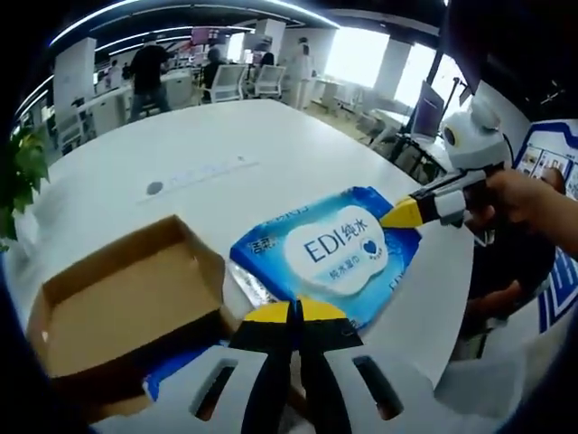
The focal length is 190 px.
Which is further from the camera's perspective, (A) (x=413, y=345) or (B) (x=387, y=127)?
(B) (x=387, y=127)

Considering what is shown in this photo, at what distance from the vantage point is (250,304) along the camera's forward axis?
211 millimetres

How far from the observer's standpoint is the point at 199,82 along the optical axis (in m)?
2.036

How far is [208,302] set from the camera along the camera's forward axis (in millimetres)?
128

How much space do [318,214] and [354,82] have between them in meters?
4.905

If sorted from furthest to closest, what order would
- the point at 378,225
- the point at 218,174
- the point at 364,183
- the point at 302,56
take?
the point at 302,56, the point at 364,183, the point at 218,174, the point at 378,225

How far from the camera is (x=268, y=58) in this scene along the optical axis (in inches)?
91.20

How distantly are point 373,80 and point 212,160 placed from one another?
15.826 feet

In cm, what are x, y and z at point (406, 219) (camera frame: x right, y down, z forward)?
(11.4, 0.4, 17.3)

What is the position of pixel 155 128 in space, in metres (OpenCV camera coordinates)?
(-0.502, -0.311, 0.494)

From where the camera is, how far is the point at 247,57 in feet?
8.412

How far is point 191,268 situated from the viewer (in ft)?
0.570

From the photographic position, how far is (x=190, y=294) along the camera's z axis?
0.466ft

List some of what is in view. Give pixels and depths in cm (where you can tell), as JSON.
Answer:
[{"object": "open brown cardboard box", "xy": [117, 298]}, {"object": "white table", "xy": [271, 145], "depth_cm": 50.8}]

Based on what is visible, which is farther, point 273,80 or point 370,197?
point 273,80

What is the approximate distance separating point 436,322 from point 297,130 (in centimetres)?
67.6

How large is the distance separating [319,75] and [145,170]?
4975 millimetres

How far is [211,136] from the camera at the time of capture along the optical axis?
19.49 inches
